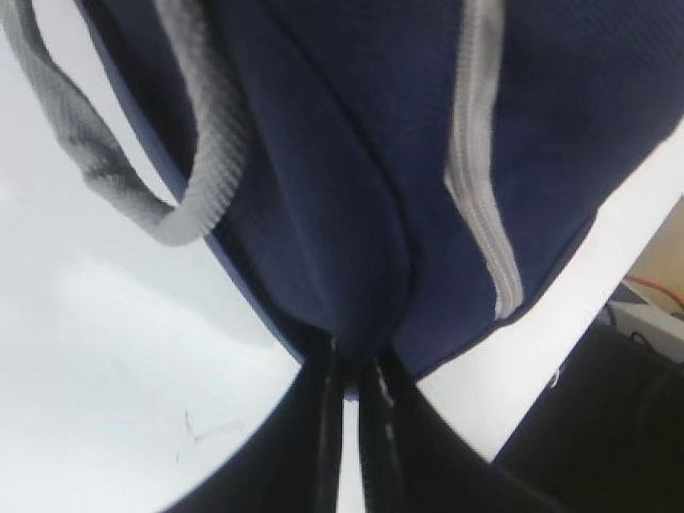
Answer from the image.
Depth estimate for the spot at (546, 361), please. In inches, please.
12.4
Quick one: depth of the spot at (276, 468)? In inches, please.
2.7
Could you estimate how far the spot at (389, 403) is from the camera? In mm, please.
88
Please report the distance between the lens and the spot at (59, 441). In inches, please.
12.2
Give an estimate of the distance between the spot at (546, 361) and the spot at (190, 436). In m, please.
0.215
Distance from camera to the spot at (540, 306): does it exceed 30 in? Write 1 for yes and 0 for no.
0
